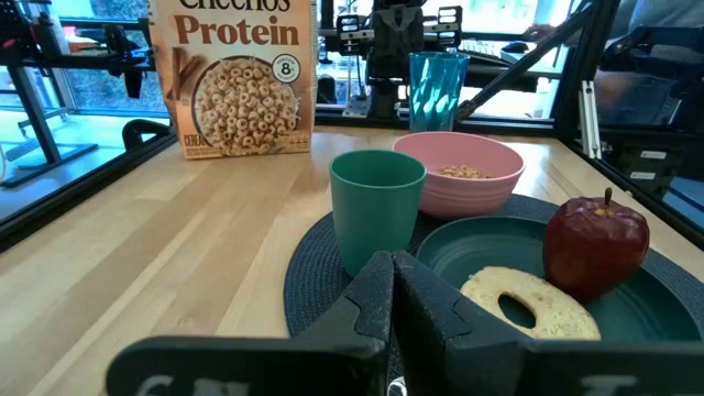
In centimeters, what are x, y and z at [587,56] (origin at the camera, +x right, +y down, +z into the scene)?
(41.1, -25.7, 62.3)

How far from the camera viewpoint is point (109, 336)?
25.8 cm

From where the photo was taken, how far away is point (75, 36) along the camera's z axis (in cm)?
203.0

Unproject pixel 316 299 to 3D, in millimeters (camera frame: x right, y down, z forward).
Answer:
(-32, 80, 292)

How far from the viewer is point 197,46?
0.492 meters

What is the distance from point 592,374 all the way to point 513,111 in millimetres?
861

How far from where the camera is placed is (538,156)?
0.606m

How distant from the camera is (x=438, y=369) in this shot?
6.3cm

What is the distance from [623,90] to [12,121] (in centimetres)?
410.5

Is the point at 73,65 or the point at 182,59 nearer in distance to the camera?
the point at 182,59

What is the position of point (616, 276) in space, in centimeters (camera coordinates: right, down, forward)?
(19.5, 5.6, 26.4)

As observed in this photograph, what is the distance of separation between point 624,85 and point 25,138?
12.127 ft

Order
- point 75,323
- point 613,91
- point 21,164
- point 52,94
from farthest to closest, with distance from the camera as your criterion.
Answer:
1. point 52,94
2. point 21,164
3. point 613,91
4. point 75,323

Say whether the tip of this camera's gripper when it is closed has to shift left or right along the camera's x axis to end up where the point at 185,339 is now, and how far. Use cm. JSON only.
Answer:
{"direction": "left", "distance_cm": 2.7}

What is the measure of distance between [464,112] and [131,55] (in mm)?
2076

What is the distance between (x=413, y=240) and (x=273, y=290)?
151mm

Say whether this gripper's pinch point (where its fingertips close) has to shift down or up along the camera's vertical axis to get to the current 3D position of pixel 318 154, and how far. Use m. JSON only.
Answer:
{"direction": "up", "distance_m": 0.098}

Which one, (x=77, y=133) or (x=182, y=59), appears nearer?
(x=182, y=59)

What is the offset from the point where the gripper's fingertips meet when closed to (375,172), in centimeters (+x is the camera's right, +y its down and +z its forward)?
(0.8, -4.6, 21.5)

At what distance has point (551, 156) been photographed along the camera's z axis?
1.995 feet

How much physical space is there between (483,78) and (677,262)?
0.817 m

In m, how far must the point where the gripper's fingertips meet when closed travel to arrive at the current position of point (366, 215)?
0.160

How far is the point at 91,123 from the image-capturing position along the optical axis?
3.304 meters

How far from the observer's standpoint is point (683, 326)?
256mm

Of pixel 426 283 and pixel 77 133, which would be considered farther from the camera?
pixel 77 133

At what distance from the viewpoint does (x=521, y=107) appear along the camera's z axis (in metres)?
0.797

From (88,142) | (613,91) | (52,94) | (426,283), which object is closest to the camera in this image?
(426,283)
